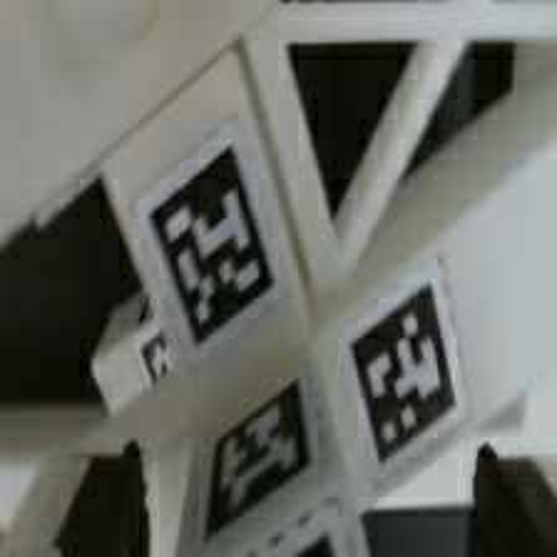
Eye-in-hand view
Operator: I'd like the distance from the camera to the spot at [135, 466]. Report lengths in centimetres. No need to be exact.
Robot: 8 centimetres
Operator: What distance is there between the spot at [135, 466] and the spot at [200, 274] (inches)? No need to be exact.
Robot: 1 inch
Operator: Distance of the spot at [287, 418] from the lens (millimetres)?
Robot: 80 millimetres
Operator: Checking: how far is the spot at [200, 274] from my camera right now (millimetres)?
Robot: 87 millimetres
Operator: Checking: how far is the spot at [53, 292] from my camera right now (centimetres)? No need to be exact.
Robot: 19 centimetres
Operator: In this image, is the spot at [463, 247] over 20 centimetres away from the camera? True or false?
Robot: false
